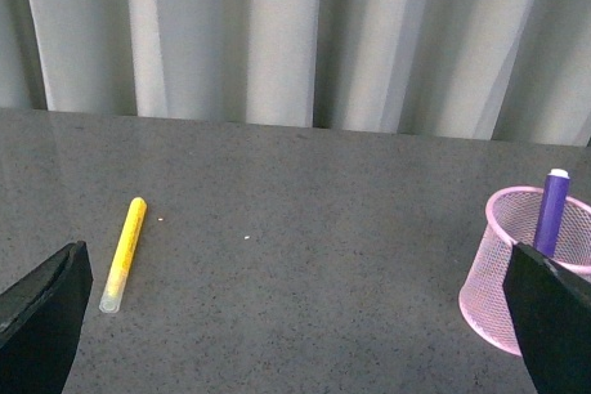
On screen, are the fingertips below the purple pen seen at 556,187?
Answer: Yes.
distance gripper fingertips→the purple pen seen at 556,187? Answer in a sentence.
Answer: The purple pen seen at 556,187 sits 35.0 cm from the gripper's fingertips.
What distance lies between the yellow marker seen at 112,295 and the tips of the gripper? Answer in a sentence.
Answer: The Euclidean distance from the gripper fingertips to the yellow marker seen at 112,295 is 34.0 cm.
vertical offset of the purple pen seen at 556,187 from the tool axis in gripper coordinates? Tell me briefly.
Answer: You'd move 13.8 cm down.
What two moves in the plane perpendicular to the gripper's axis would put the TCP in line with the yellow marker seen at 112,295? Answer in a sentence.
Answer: The gripper should go 11.4 cm to the left and 23.1 cm down.
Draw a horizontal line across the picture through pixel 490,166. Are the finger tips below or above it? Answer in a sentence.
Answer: The finger tips appear below pixel 490,166 in the picture.
